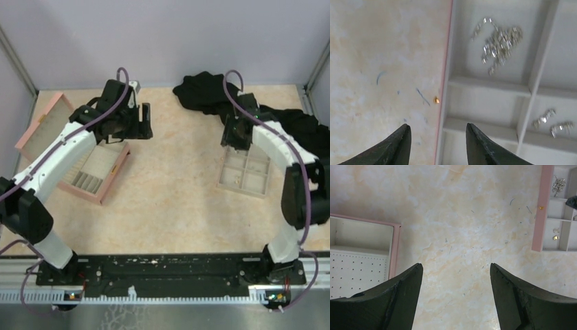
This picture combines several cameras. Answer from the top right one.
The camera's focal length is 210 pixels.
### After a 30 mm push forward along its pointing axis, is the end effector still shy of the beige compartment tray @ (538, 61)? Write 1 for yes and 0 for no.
1

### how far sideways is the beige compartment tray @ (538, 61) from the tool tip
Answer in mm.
90 mm to the right

